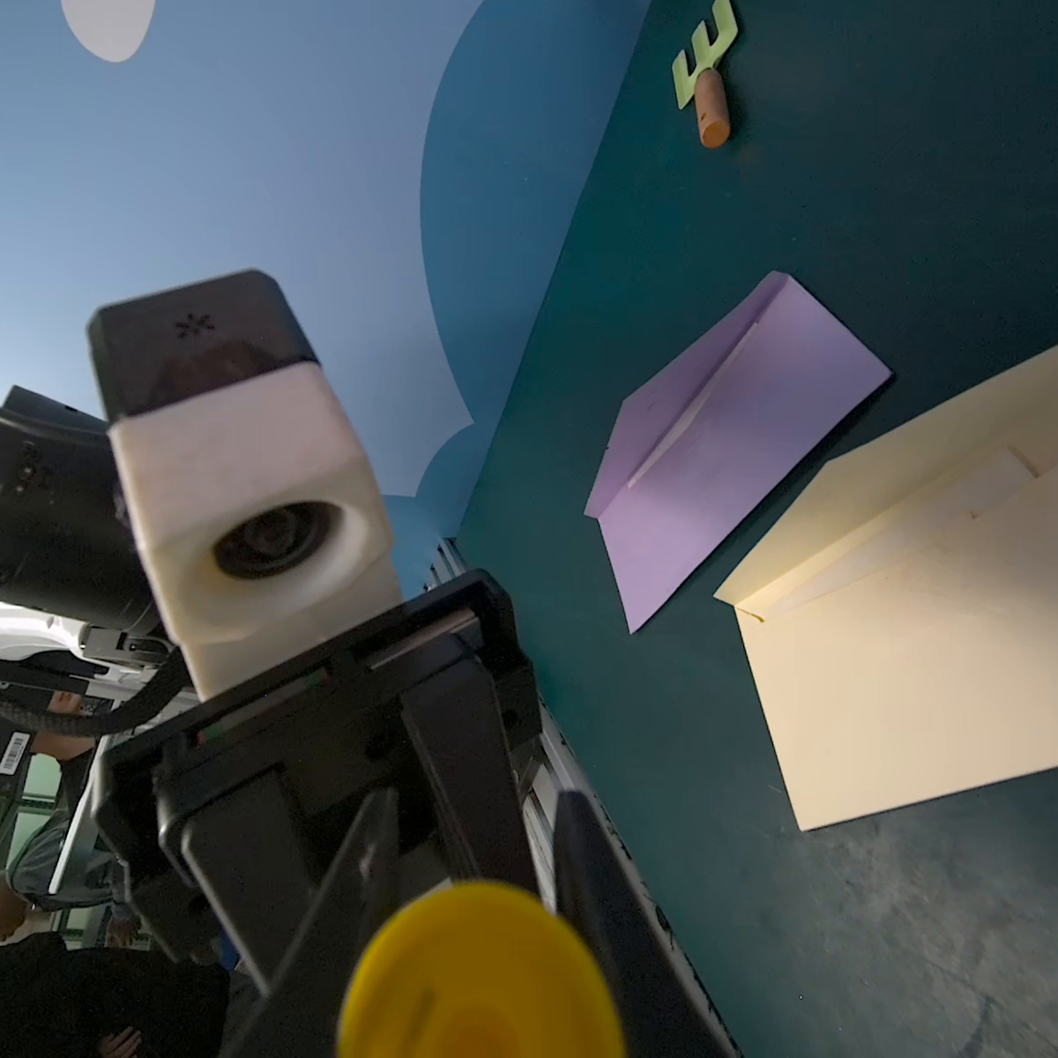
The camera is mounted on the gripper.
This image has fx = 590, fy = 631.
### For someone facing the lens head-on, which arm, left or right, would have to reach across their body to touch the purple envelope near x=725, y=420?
right

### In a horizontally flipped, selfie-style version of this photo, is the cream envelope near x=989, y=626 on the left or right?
left

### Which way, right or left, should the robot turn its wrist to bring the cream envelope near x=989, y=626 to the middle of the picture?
right

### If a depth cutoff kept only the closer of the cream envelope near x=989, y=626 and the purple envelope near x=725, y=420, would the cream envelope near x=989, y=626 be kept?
yes

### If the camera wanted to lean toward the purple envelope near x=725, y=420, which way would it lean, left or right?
right

